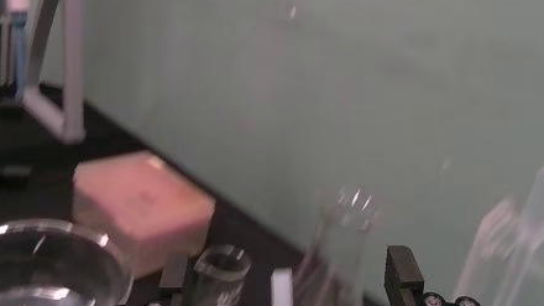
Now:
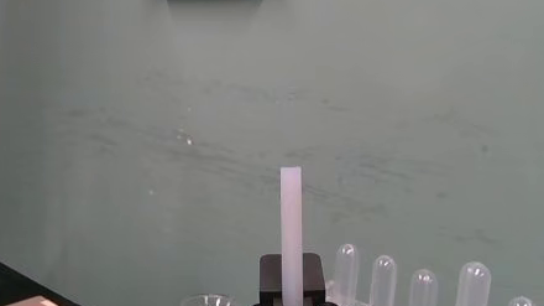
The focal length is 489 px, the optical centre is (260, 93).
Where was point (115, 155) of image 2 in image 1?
[212, 18]
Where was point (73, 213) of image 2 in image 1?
[166, 72]
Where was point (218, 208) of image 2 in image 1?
[317, 86]
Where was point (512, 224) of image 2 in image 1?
out of view
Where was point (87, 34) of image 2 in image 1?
out of view
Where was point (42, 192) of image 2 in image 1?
[136, 47]
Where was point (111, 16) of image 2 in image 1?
out of view
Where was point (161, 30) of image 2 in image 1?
out of view
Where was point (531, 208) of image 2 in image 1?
out of view
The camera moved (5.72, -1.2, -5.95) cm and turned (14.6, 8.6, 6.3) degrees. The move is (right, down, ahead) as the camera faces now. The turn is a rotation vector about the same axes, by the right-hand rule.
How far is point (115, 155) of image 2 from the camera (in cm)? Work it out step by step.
Match in image 1: (212, 18)
Lens distortion: small
Without the rotation = (212, 18) rotated by (-14.6, -8.6, -6.3) degrees = (135, 153)
Shift in x = 135 - 115 = 20 px
Pixels from centre = 135 - 260 = -125 px
Depth = (focal length * move right - pixels from centre * move ahead) / shift = (489 * 5.72 - (-125) * (-5.95)) / 20 = (2797.08 - 743.75) / 20 = 2053.33 / 20 = 102.7 cm
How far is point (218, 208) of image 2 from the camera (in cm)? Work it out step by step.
Match in image 1: (317, 86)
Lens distortion: small
Without the rotation = (317, 86) rotated by (-14.6, -8.6, -6.3) degrees = (250, 210)
Shift in x = 250 - 218 = 32 px
Pixels from centre = 250 - 260 = -10 px
Depth = (focal length * move right - pixels from centre * move ahead) / shift = (489 * 5.72 - (-10) * (-5.95)) / 32 = (2797.08 - 59.5) / 32 = 2737.58 / 32 = 85.5 cm
